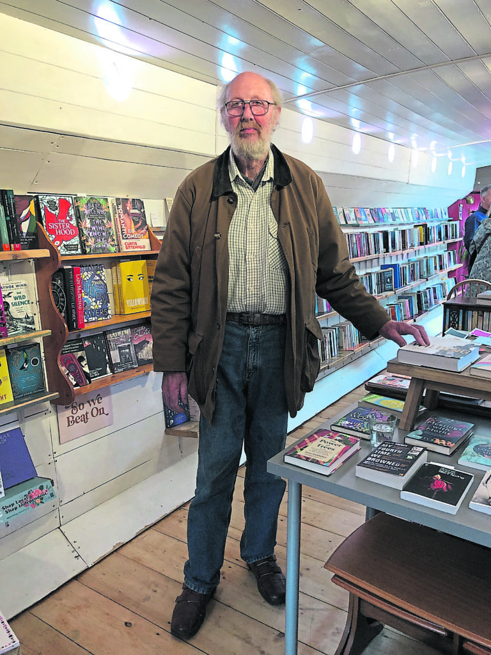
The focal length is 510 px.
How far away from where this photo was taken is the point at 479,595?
49.3 inches

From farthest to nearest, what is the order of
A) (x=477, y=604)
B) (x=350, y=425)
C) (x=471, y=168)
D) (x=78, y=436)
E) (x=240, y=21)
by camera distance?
(x=471, y=168) > (x=78, y=436) > (x=240, y=21) > (x=350, y=425) > (x=477, y=604)

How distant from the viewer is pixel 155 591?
201cm

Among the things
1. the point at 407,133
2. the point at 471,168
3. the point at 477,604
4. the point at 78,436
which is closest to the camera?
the point at 477,604

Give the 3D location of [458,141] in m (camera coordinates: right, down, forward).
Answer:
(2.15, -1.88, 5.12)

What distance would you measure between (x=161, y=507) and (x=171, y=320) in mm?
1302

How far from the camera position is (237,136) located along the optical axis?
164 cm

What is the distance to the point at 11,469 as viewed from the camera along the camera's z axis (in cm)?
202

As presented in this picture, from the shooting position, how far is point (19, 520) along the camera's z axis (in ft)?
6.95

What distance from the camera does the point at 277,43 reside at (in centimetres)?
216

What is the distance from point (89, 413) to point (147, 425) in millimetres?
378

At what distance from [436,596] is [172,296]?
3.74 ft

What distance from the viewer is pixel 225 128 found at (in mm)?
1711

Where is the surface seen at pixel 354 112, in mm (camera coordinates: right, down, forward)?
(747, -1475, 3469)

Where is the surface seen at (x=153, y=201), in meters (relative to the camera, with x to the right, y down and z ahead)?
(-0.48, -0.66, 2.66)

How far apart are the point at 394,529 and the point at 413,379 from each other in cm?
45

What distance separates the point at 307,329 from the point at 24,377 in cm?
118

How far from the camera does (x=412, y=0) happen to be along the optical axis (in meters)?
1.90

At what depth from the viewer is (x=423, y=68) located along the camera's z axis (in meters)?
2.66

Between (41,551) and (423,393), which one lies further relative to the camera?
(41,551)

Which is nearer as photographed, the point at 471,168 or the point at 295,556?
the point at 295,556

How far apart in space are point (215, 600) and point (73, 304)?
1337 mm

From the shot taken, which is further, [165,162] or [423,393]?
[165,162]
